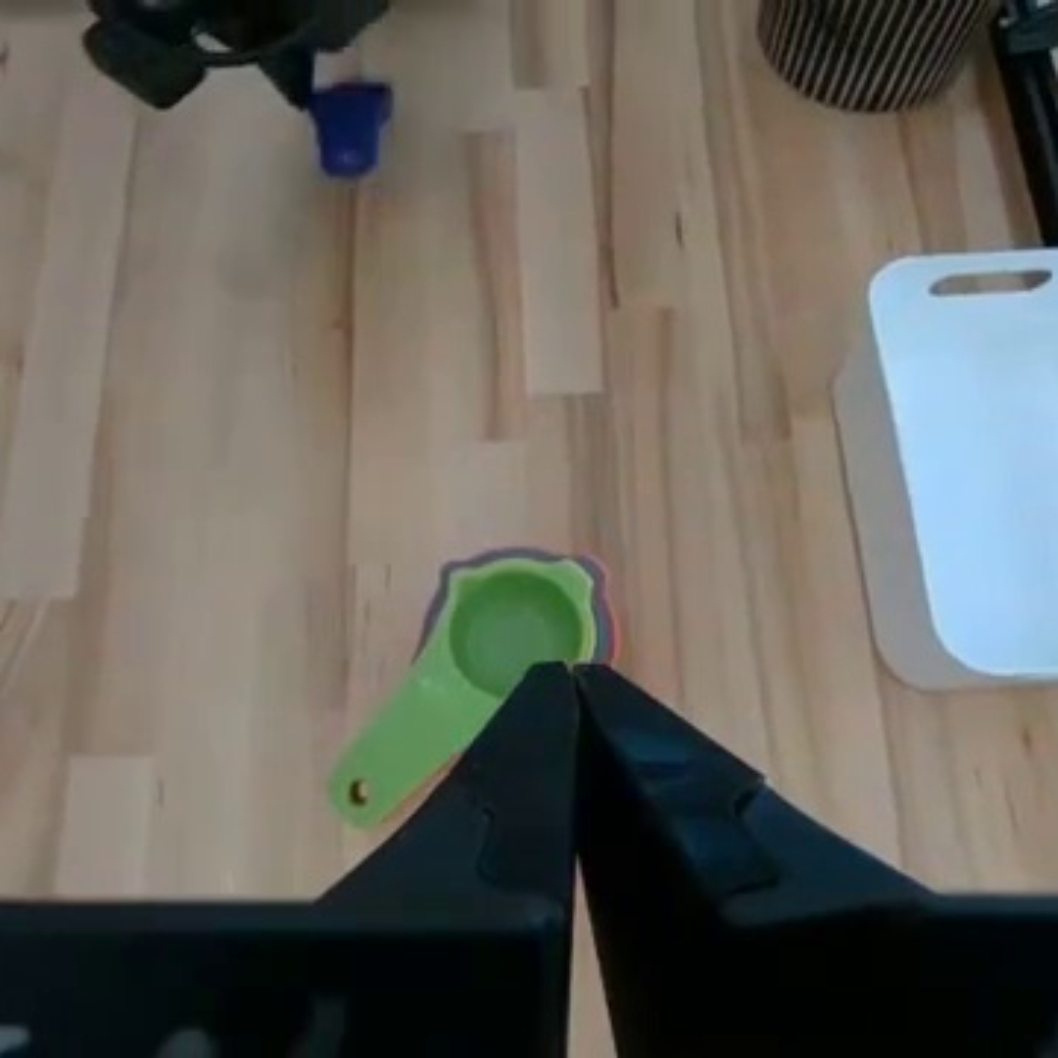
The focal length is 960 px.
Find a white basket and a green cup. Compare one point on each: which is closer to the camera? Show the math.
White basket: at (1041, 577), depth ≈ 46.7 cm
Green cup: at (518, 606), depth ≈ 41.4 cm
Comparison: 41.4 < 46.7
Closer to the camera: green cup
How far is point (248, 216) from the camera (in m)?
0.554
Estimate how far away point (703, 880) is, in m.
0.062
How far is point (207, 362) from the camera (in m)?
0.524
